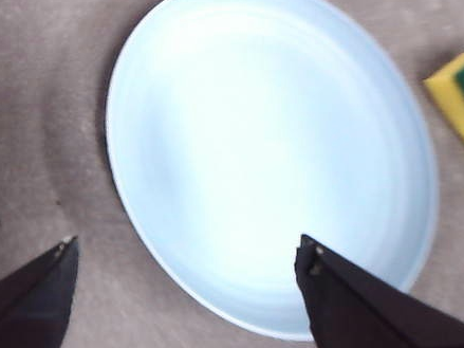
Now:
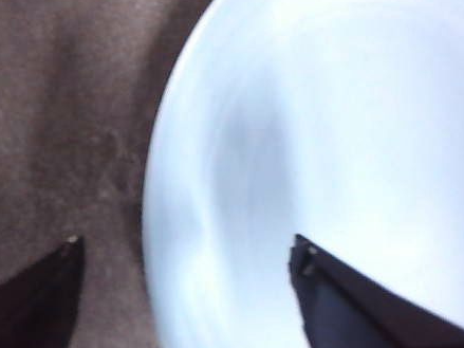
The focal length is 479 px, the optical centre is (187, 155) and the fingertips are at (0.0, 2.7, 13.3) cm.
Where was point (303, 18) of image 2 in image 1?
[190, 47]
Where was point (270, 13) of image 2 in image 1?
[168, 42]
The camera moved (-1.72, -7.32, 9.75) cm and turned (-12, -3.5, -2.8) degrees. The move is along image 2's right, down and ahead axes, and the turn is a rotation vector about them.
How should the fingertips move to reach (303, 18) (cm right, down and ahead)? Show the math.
Match in image 1: (190, 47)
Lens distortion: small
Corrected for the turn = (190, 47) rotated by (12, 3.5, 2.8) degrees = (229, -65)
Parallax in y = -65 - 18 = -83 px
Pixels from centre = -65 - 155 = -220 px
Depth = (focal length * move down - pixels from centre * move ahead) / parallax = (479 * (-7.32) - (-220) * 9.75) / (-83) = (-3506.28 - (-2145)) / (-83) = -1361.28 / (-83) = 16.4 cm
Right of the camera = (x - centre x) * depth / focal length = (303 - 187) * 16.4 / 479 = 4.0 cm
Down from the camera = (y - centre y) * depth / focal length = (18 - 155) * 16.4 / 479 = -4.7 cm
Offset = (right, down, depth) - fingertips = (4.0, -4.7, 16.4) - (0.0, 2.7, 13.3) = (4.0, -7.4, 3.1) cm
Between the fingers? no
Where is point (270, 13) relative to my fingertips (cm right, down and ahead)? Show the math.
Match in image 1: (168, 42)
Lens distortion: small
Corrected for the turn = (168, 42) rotated by (12, 3.5, 2.8) degrees = (206, -71)
Parallax in y = -71 - 13 = -84 px
Pixels from centre = -71 - 155 = -226 px
Depth = (focal length * move down - pixels from centre * move ahead) / parallax = (479 * (-7.32) - (-226) * 9.75) / (-84) = (-3506.28 - (-2203.5)) / (-84) = -1302.78 / (-84) = 15.5 cm
Right of the camera = (x - centre x) * depth / focal length = (270 - 187) * 15.5 / 479 = 2.7 cm
Down from the camera = (y - centre y) * depth / focal length = (13 - 155) * 15.5 / 479 = -4.6 cm
Offset = (right, down, depth) - fingertips = (2.7, -4.6, 15.5) - (0.0, 2.7, 13.3) = (2.7, -7.3, 2.2) cm
Between the fingers? no
